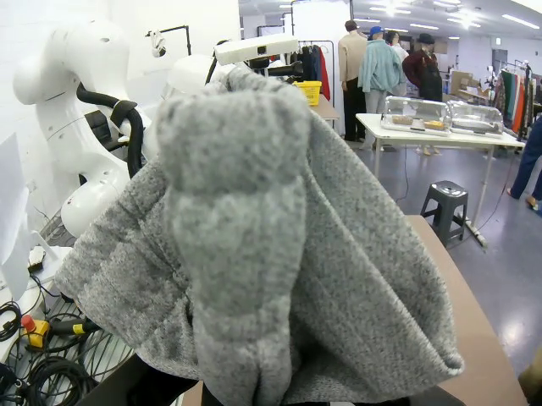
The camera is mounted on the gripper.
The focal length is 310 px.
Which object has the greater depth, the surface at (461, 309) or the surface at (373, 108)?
The surface at (373, 108).
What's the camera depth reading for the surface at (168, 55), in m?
2.20 m.
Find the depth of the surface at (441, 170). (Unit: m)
3.27 m.
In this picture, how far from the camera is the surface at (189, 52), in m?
2.18 m.
